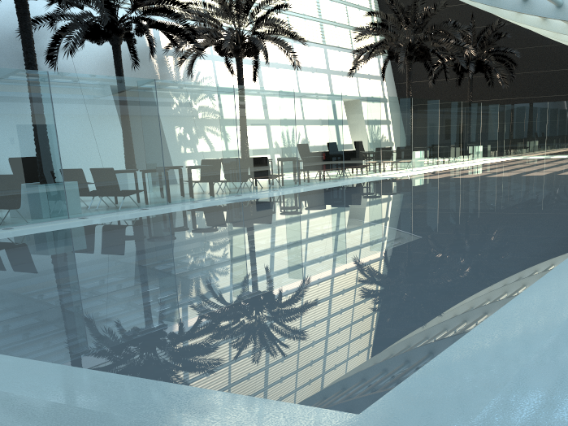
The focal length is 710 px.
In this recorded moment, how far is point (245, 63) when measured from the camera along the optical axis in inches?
1222

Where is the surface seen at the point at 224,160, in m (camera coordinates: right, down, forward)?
(-1.46, -1.24, 18.35)

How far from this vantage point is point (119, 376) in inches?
163

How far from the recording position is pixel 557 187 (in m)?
17.1

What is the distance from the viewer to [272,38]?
2666 centimetres

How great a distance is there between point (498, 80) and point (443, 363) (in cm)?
3847

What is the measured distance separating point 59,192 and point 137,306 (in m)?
8.54

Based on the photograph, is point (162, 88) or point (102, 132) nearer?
point (102, 132)

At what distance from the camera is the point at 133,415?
11.2ft

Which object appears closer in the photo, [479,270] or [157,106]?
[479,270]

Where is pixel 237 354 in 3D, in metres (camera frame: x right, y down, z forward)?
(-0.30, 0.89, 4.49)

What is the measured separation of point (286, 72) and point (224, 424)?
3112 cm

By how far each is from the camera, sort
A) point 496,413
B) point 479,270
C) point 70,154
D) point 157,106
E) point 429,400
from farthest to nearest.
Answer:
point 157,106, point 70,154, point 479,270, point 429,400, point 496,413

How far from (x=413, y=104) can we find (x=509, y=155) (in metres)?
12.7

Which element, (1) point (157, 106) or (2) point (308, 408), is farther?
(1) point (157, 106)

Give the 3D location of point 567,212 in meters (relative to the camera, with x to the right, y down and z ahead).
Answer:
(4.64, -0.02, 11.67)

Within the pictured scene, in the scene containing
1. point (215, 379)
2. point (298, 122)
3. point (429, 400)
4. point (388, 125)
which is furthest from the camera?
point (388, 125)

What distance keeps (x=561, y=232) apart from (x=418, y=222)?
8.09 feet

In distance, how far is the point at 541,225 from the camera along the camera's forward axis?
401 inches

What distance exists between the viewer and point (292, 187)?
2100 cm

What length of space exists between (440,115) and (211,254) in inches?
922

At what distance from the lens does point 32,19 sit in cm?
2111

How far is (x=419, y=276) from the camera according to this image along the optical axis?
6.79 meters
